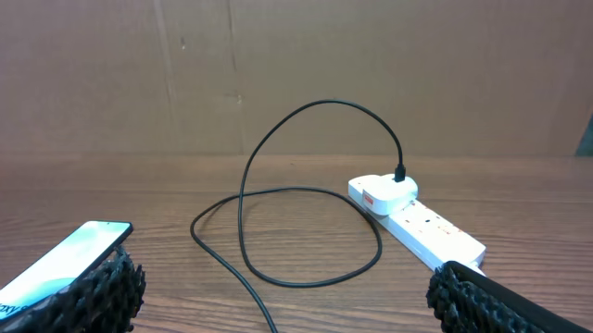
need to line the fingers up with the phone at pixel (77, 255), which way, left or right?
Options: left | right
=> left
Measured only along the gripper's pointing direction, how far away from the fingertips is the phone at pixel (77, 255)?
Options: 21.2cm | 13.7cm | 8.9cm
=> 21.2cm
